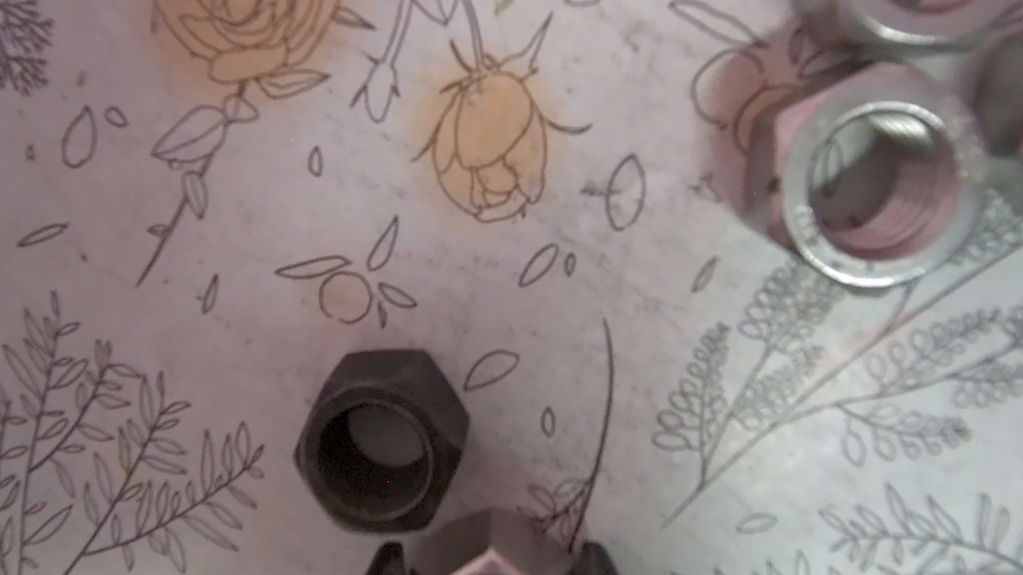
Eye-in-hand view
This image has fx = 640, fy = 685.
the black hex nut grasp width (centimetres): 2.0
